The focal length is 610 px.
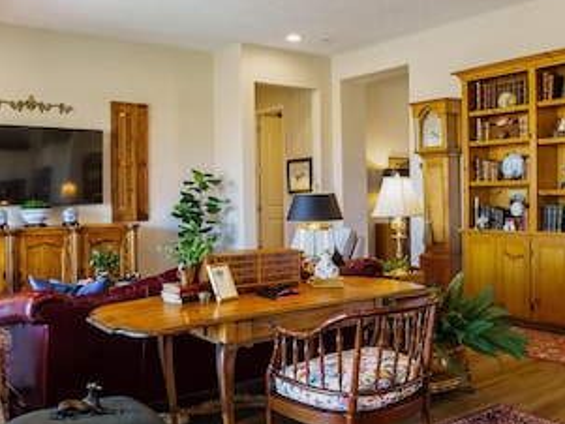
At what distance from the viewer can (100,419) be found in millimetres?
2419

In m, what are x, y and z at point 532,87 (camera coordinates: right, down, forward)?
(2.20, -1.10, 5.24)

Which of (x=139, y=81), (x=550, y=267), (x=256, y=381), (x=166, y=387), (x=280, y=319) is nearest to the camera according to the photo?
(x=280, y=319)

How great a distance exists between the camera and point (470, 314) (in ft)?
11.6

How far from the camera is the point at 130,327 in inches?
94.2

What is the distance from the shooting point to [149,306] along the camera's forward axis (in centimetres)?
279

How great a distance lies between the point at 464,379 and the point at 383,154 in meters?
6.13

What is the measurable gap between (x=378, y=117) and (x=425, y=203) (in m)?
3.22

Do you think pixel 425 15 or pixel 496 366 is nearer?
pixel 496 366

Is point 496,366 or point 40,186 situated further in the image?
point 40,186

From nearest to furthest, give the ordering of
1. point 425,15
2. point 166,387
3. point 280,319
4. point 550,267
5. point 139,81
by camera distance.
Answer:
point 280,319 < point 166,387 < point 550,267 < point 425,15 < point 139,81

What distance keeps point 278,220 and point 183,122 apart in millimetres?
2005

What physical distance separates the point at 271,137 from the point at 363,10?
302 centimetres

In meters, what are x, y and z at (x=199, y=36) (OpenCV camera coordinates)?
(-0.91, -1.98, 6.97)

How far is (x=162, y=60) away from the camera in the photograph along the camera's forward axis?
7.43 metres

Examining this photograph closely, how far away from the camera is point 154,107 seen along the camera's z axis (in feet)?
24.3

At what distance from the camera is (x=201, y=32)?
680 cm

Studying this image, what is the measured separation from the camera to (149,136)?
24.1 feet

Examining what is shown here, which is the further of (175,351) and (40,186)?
(40,186)

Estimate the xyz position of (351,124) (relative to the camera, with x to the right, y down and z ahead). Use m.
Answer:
(0.93, -1.16, 8.05)

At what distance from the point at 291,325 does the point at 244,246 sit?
15.1 feet

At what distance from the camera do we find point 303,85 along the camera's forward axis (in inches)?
307

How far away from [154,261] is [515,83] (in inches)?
174
